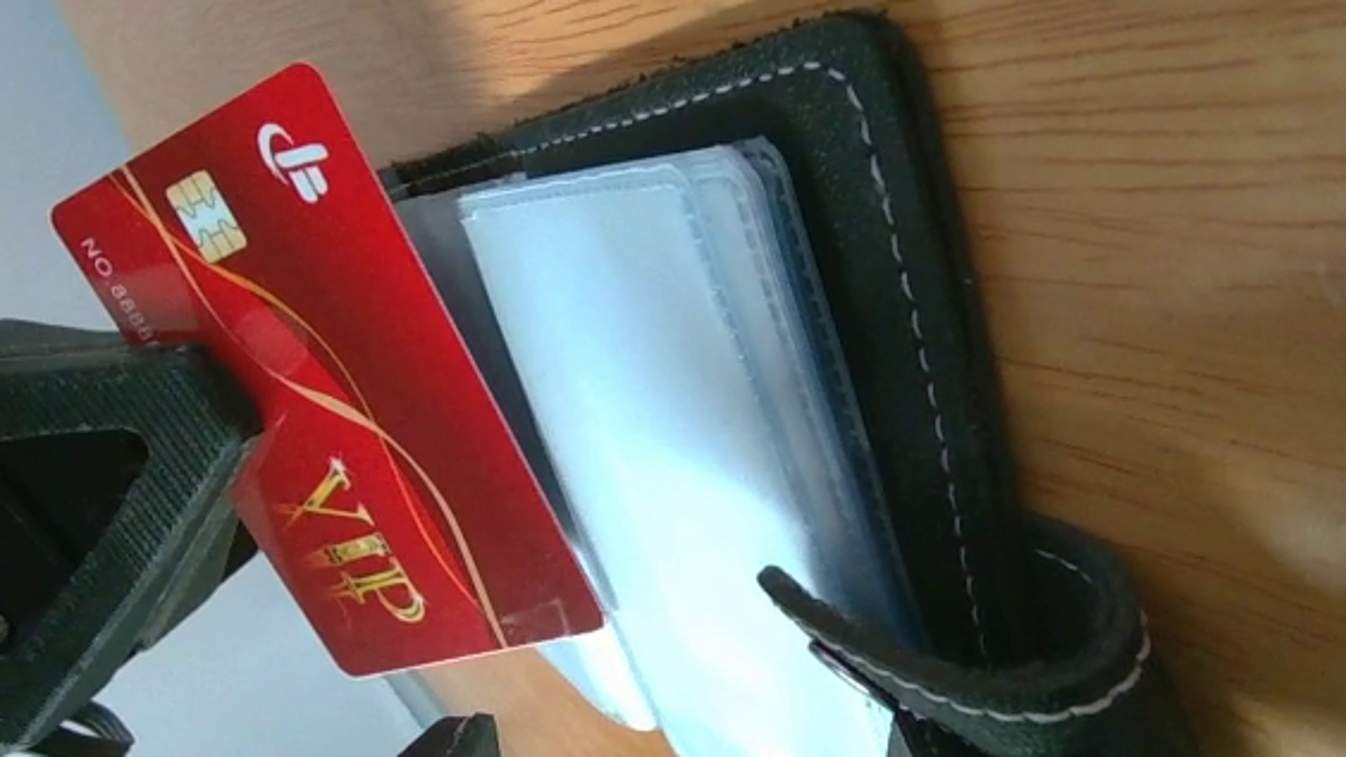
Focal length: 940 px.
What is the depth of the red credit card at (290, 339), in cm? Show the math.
Real size ~ 8.3 cm
Opposite edges: (178, 133), (462, 655)
Size in pixels = sqrt((462 - 178)**2 + (655 - 133)**2) = 594 px
Depth = focal length * real size / size in pixels = 940 * 8.3 / 594 = 13.1 cm
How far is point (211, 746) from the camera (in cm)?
67.5
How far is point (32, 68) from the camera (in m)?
0.509
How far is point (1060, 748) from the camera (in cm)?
6.8
